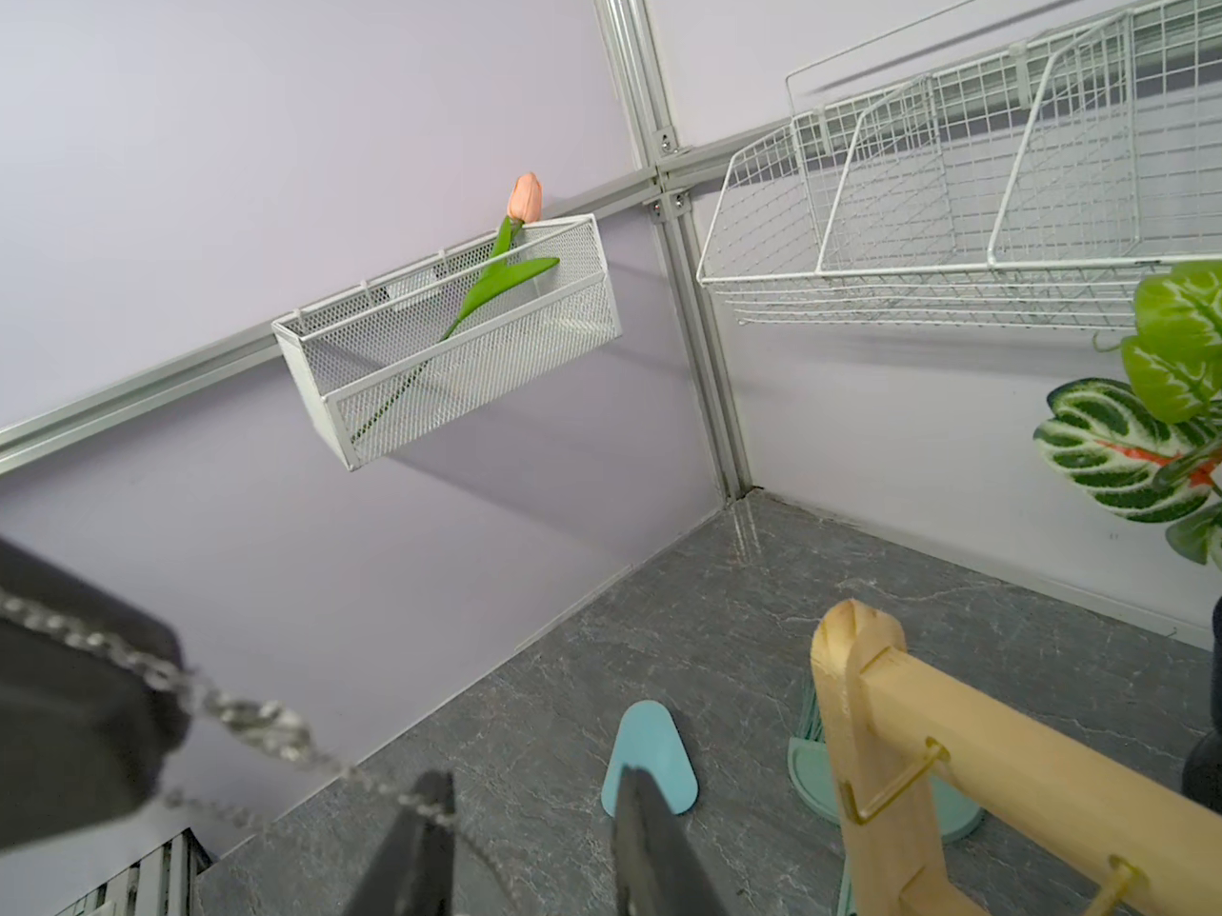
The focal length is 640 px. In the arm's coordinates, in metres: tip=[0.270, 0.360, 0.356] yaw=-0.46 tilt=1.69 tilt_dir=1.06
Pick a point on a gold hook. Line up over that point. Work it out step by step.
Gold hook: at (1122, 878)
Going straight down, the gripper lands: below the image
Error right in the image ≈ 0.098 m
Error up in the image ≈ 0.021 m
Image right, in the arm's axes = (cos(yaw), sin(yaw)) = (cos(-0.46), sin(-0.46)) = (0.896, -0.444)
Image up, in the arm's axes = (-sin(yaw), cos(yaw)) = (0.444, 0.896)
Move = error right × image right + error up × image up = 0.098 × (0.896, -0.444) + 0.021 × (0.444, 0.896) = (0.097, -0.025) m
Target = tip + move = (0.270, 0.360) + (0.097, -0.025) = (0.367, 0.335) m
Length of the move = √(0.097² + (-0.025)²) = 0.100 m
Lined up before moving (within 0.02 m)? 0.100 ≥ 0.02, so no
